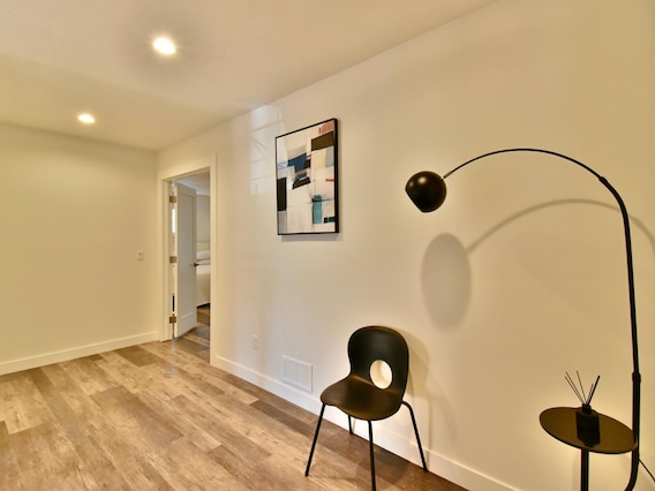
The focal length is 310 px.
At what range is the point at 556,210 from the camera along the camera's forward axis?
4.56 feet

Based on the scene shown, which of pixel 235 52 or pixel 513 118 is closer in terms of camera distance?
pixel 513 118

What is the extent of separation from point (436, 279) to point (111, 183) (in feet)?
13.3

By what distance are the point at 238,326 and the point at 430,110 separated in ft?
8.38

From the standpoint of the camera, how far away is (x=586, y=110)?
1318 millimetres

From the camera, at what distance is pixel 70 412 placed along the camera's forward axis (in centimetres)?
252

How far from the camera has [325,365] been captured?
7.76 feet

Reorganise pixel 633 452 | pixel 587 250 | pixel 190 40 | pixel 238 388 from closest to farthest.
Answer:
pixel 633 452 < pixel 587 250 < pixel 190 40 < pixel 238 388

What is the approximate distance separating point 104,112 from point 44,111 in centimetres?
51

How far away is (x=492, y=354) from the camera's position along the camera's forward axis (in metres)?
1.56

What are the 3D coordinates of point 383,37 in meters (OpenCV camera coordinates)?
(0.34, -1.23, 1.84)

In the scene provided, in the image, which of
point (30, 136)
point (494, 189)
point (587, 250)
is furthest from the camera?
point (30, 136)

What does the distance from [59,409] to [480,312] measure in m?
3.20

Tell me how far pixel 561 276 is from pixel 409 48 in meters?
1.51

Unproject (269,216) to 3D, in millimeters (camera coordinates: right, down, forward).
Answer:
(-505, -260, 2792)

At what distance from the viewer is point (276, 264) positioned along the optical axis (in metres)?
2.73

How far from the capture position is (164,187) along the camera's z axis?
13.9 ft

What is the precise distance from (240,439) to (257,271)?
4.34 feet

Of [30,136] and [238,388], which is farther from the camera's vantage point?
[30,136]

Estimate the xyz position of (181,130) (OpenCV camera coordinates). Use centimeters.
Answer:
(-157, -125, 347)

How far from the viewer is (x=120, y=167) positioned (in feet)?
13.2

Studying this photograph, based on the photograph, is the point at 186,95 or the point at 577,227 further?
the point at 186,95

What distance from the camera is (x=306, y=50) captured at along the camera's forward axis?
1978 mm
